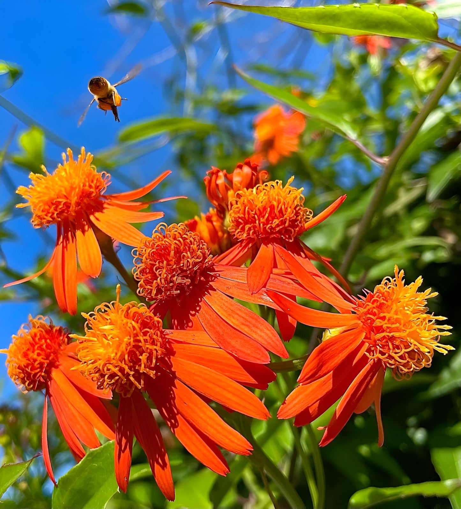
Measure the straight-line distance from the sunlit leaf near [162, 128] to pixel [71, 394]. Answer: 10.6 centimeters
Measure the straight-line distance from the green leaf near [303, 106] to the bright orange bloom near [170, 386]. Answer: 7.4 centimeters
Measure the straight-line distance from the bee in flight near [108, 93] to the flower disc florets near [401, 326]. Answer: 8.5 centimeters
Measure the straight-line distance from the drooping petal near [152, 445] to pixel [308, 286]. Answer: 4.0 centimeters
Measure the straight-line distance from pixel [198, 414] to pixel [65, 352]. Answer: 3.5 centimeters
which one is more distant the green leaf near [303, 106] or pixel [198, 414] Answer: the green leaf near [303, 106]
